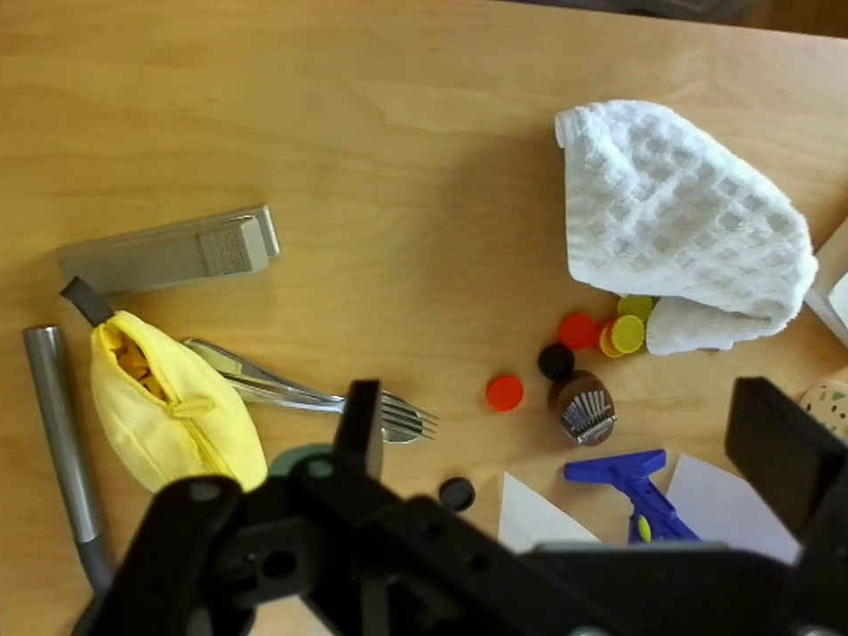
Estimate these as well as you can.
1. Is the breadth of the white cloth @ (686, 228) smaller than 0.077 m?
No.
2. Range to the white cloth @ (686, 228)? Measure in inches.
Looks like 18 in.
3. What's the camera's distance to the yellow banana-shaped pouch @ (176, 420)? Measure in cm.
Roughly 44 cm.
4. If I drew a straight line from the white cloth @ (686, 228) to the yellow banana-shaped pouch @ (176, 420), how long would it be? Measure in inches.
About 15 in, straight-line.
